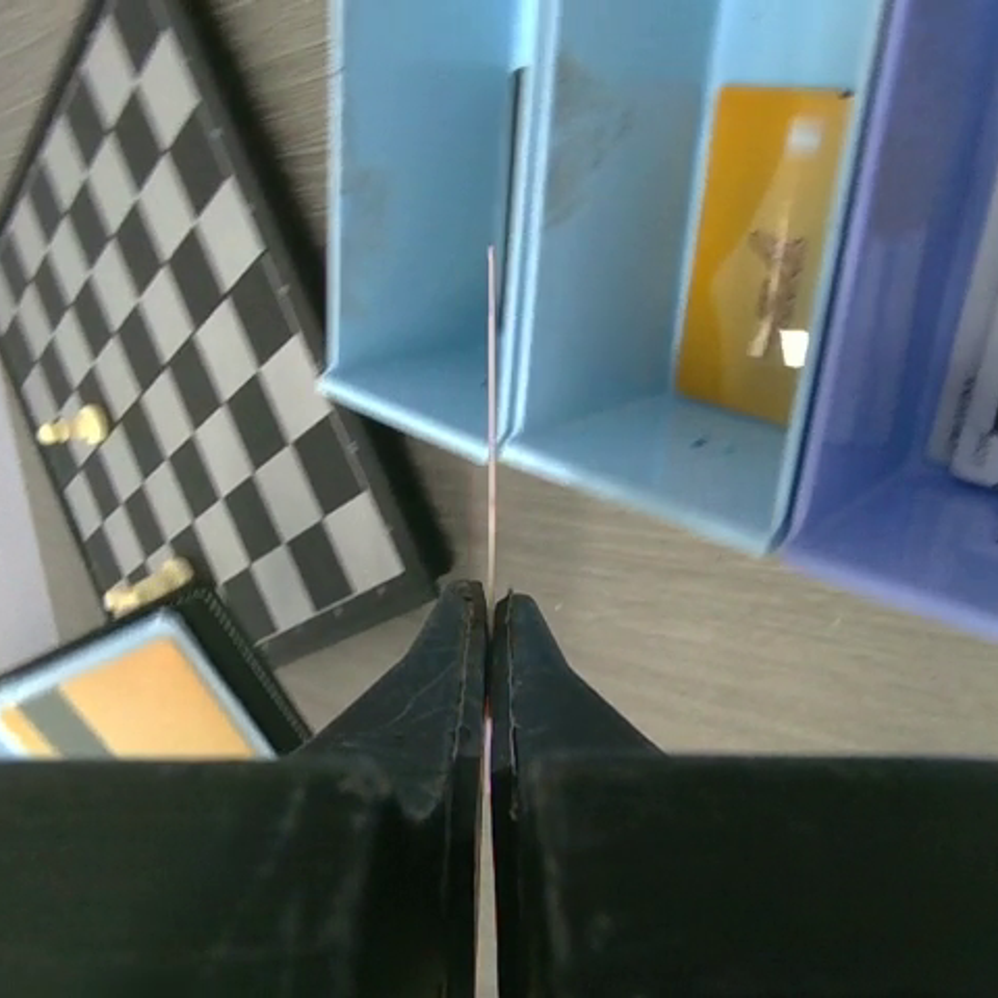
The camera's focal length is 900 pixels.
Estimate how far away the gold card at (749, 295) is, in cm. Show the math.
True size ≈ 8.6 cm
Endpoints: (729, 408), (787, 87)
Size in the image = sqrt((787 - 729)^2 + (408 - 87)^2) = 326 px
Depth = focal length * true size / size in the image = 900 * 8.6 / 326 = 23.7 cm
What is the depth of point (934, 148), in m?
0.179
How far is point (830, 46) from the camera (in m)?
0.219
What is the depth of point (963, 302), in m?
0.213
